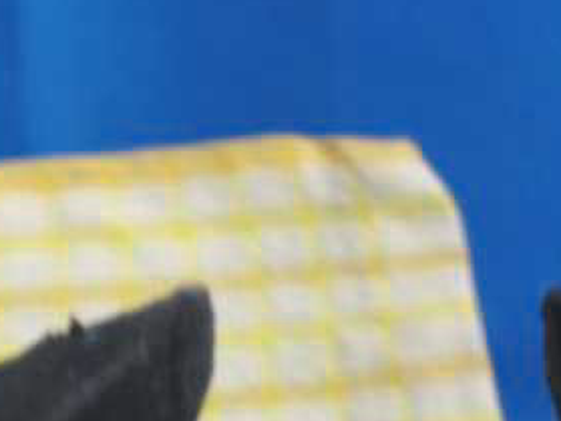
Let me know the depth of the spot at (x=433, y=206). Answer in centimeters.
28.1 cm

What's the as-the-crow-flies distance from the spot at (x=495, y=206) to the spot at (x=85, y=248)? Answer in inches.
3.5 in

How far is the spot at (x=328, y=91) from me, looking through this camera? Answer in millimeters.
294 mm

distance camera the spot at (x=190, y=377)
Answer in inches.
6.0 in

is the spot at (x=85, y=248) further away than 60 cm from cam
no

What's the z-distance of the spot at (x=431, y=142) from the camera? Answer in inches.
11.4 in

